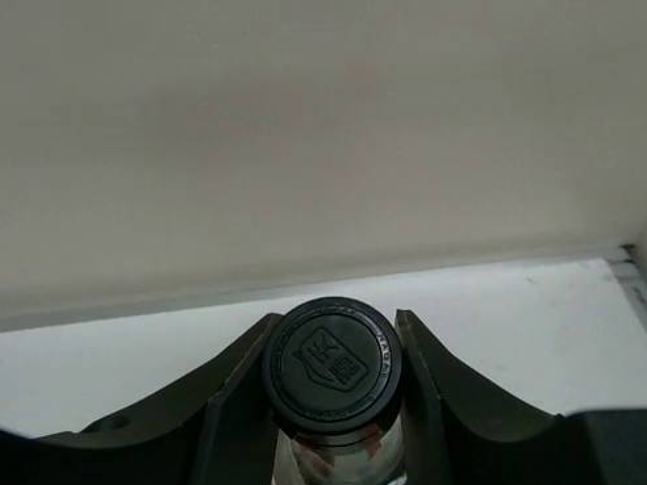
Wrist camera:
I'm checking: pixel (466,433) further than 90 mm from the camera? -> No
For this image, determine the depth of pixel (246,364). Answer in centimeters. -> About 10.3 cm.
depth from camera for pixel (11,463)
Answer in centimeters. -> Somewhere near 3.9 cm.
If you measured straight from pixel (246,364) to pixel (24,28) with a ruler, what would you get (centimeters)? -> Approximately 43.9 cm.
